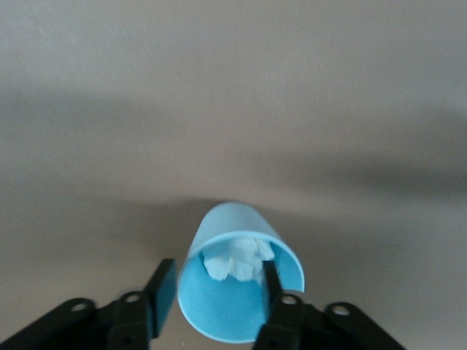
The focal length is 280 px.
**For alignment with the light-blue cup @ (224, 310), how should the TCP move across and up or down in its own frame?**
Move 0.003 m right and 0.027 m down.

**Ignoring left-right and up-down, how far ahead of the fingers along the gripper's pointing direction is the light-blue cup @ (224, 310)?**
Still 0.020 m.

